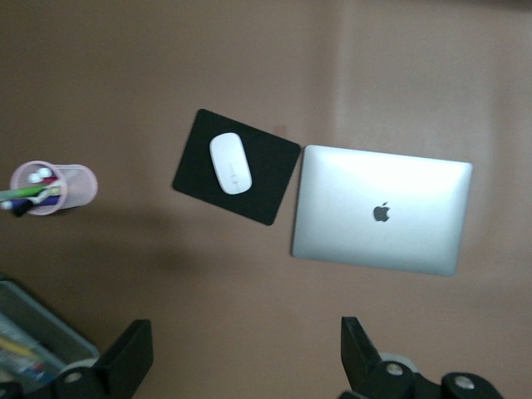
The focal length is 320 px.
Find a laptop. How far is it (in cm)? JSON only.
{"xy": [376, 209], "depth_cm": 58.9}
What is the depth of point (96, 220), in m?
0.626
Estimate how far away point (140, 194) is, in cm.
61.6
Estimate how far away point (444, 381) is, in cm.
9.8
